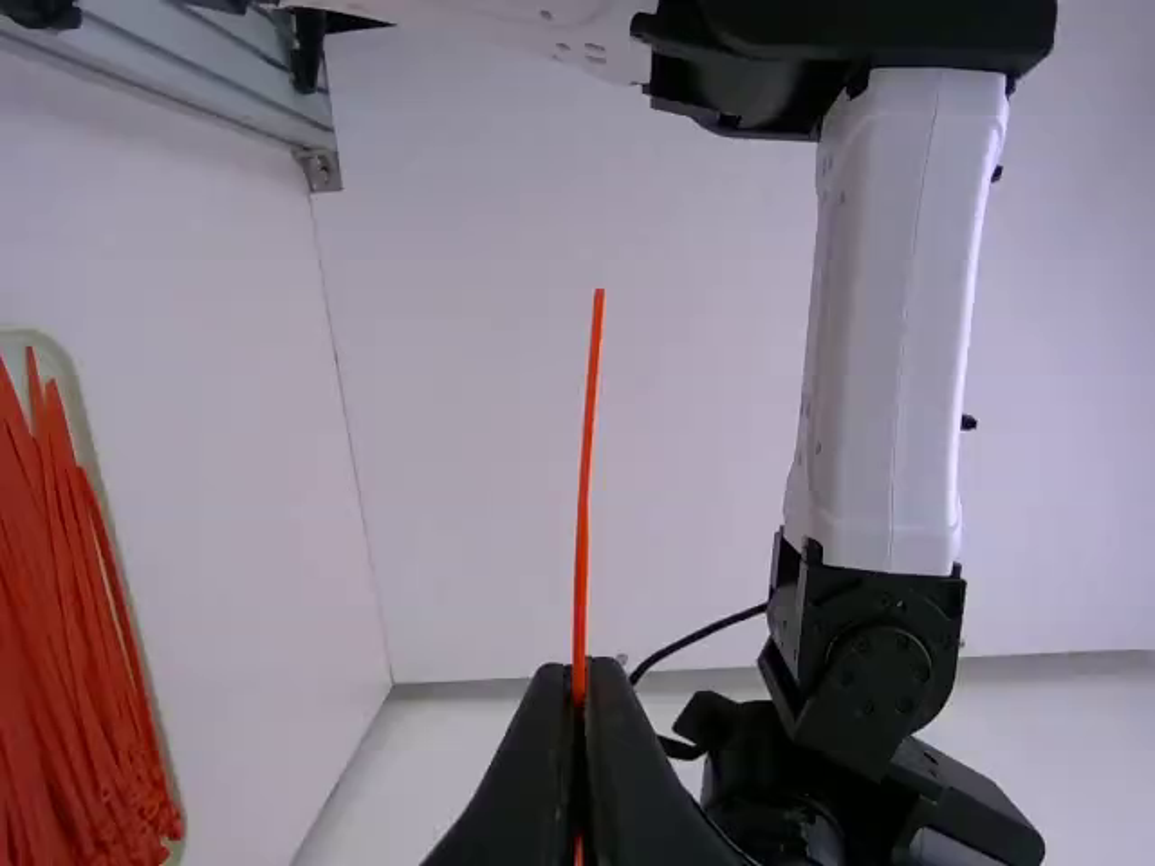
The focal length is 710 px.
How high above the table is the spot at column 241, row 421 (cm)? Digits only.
0.0
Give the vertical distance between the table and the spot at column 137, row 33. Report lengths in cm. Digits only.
3.0
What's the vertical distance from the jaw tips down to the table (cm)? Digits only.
33.4
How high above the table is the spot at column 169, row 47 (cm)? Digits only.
3.0
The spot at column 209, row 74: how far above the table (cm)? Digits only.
3.0
